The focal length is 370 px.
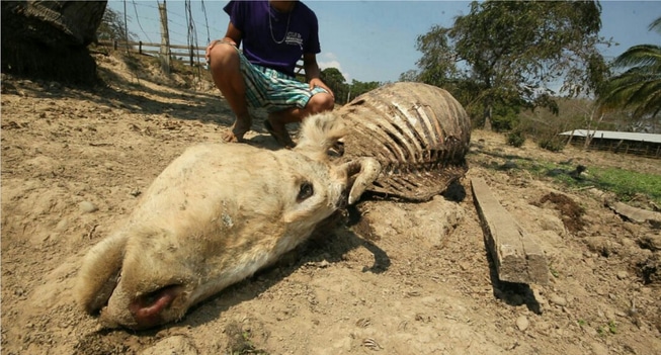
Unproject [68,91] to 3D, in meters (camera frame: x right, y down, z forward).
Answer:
(-3.76, -1.24, 5.34)

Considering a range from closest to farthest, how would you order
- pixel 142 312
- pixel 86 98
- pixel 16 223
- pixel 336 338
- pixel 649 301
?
pixel 142 312, pixel 336 338, pixel 16 223, pixel 649 301, pixel 86 98

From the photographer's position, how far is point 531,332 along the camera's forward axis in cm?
212

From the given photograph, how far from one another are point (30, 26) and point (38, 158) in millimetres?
3634

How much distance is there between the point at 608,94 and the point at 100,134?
23.7 meters

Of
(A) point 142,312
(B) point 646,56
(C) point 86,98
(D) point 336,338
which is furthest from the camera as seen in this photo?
(B) point 646,56

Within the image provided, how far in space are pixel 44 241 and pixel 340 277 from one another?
165cm

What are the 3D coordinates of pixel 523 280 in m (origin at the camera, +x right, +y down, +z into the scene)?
(1.15, 0.61, 2.21)

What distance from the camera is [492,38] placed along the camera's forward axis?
20125 millimetres

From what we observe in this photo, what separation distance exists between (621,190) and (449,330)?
609 cm

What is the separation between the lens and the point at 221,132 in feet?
16.0

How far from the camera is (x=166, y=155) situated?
358cm

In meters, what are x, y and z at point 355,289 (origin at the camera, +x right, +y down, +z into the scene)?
(0.14, 0.64, 2.13)

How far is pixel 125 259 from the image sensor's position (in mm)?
1417

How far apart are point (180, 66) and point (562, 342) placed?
15019 mm

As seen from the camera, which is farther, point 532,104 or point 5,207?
point 532,104

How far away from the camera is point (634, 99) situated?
62.0 ft

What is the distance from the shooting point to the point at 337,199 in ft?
7.26

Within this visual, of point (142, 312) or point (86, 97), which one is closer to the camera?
point (142, 312)

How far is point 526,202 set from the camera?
14.0ft

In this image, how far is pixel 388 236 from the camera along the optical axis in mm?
2902

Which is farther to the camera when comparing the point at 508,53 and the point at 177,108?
the point at 508,53

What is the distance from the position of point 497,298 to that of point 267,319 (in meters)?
1.49
